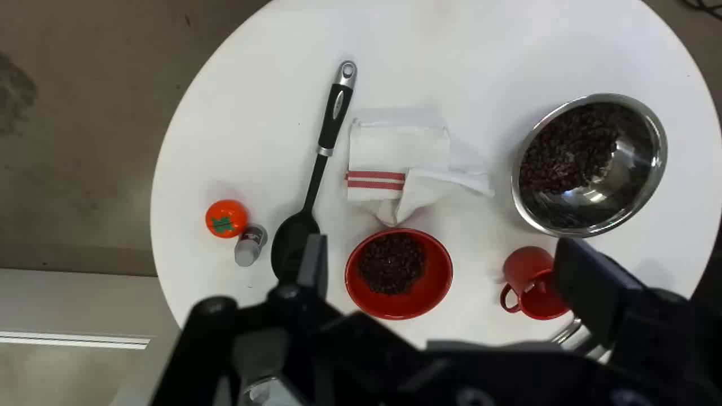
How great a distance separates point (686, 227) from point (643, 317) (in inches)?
25.47

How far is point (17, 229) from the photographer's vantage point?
155.8 centimetres

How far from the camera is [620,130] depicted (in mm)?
523

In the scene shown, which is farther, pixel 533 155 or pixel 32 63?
pixel 32 63

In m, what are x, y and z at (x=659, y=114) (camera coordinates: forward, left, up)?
(0.542, -0.387, 0.118)

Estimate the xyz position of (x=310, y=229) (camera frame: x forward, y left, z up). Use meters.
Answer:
(0.606, 0.078, -0.037)

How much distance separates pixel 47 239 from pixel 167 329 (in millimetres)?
696

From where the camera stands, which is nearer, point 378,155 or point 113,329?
point 378,155

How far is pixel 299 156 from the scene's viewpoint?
613 millimetres

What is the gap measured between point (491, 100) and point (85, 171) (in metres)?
1.469

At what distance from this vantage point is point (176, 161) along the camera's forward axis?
0.617 m

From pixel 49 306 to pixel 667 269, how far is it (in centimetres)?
171.7

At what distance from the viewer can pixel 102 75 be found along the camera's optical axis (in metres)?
1.333

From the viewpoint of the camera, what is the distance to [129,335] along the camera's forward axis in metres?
1.260

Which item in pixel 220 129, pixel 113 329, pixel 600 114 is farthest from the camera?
pixel 113 329

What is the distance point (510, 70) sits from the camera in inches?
21.06

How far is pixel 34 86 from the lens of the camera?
53.03 inches

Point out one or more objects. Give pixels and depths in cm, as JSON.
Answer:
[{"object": "red bowl", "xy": [435, 288], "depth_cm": 60.4}, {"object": "towel", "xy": [398, 146], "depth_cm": 55.0}, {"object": "small grey shaker", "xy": [250, 246], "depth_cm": 59.6}, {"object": "red mug", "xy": [527, 264], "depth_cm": 58.1}, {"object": "steel bowl", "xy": [594, 169], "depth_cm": 56.6}]
